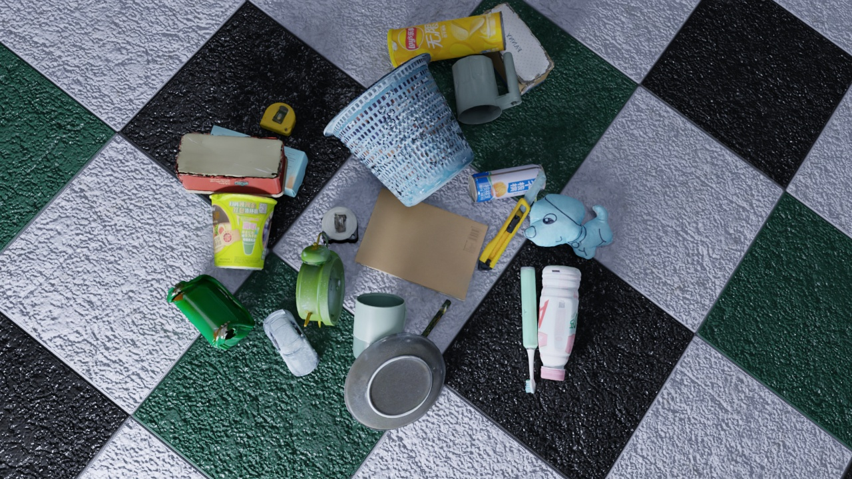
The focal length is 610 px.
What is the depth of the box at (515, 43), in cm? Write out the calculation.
Edge pixels: (486, 10), (538, 84)
Actual span across the view ≈ 17.5 cm
Apparent span = sqrt((538 - 486)^2 + (84 - 10)^2) = 90 px
Depth = focal length * actual span / apparent span = 610 * 17.5 / 90 = 118.6 cm
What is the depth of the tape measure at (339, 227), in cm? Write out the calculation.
Edge pixels: (321, 225), (357, 225)
Actual span across the view ≈ 6.5 cm
Apparent span = 357 - 321 = 36 px
Depth = focal length * actual span / apparent span = 610 * 6.5 / 36 = 110.1 cm
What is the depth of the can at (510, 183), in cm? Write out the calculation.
Edge pixels: (469, 182), (542, 170)
Actual span across the view ≈ 13.7 cm
Apparent span = sqrt((542 - 469)^2 + (182 - 170)^2) = 74 px
Depth = focal length * actual span / apparent span = 610 * 13.7 / 74 = 112.9 cm
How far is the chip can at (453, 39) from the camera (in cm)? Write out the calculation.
Edge pixels: (388, 48), (502, 30)
Actual span across the view ≈ 21.5 cm
Apparent span = sqrt((502 - 388)^2 + (48 - 30)^2) = 115 px
Depth = focal length * actual span / apparent span = 610 * 21.5 / 115 = 114.0 cm
